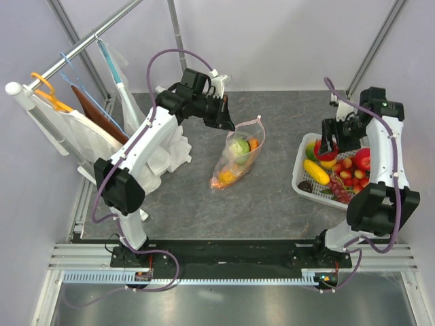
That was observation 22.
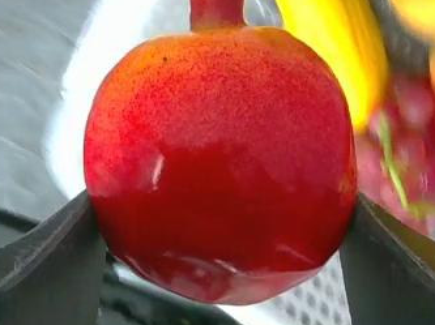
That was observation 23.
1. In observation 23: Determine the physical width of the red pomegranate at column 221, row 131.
Just about 70 millimetres.
